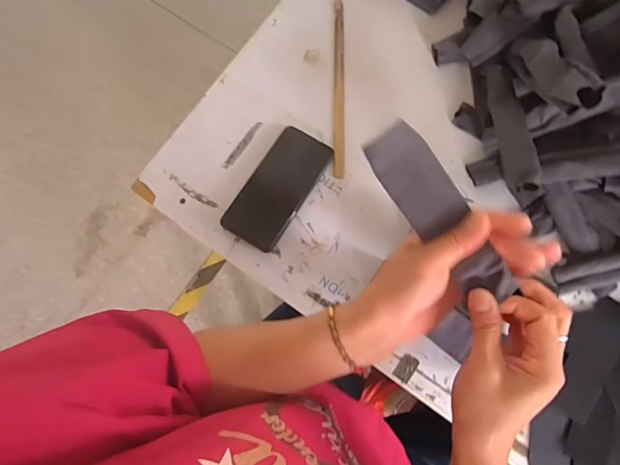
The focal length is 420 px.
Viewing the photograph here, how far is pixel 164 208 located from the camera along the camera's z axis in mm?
581

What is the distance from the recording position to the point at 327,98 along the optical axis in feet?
1.943

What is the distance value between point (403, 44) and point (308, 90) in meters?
0.150

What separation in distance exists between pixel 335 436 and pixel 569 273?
0.351 metres

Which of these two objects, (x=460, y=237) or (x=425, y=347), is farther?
(x=425, y=347)

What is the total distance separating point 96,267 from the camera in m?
1.374

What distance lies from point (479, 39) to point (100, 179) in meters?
1.322

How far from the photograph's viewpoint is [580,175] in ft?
1.522

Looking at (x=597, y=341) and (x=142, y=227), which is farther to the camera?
(x=142, y=227)

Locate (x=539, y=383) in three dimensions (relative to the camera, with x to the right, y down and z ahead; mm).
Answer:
(161, 106, 280)

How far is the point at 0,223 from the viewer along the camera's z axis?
1.590 m

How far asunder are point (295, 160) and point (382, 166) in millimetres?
268

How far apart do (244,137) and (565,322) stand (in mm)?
450

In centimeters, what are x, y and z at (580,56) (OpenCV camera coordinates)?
(30.5, -19.7, 45.4)

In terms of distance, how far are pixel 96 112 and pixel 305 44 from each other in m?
1.272

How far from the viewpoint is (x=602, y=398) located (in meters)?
0.463

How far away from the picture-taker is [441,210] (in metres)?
0.319

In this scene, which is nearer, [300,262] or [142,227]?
[300,262]

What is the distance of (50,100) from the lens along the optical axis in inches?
66.32

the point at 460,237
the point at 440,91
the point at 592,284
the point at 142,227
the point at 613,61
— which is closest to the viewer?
the point at 460,237

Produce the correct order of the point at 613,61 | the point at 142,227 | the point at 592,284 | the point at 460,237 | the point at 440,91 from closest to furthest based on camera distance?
the point at 460,237, the point at 613,61, the point at 592,284, the point at 440,91, the point at 142,227

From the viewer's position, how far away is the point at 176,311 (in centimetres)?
133.4

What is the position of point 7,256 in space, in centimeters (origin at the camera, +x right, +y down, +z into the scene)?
(-102.1, 8.3, 151.1)
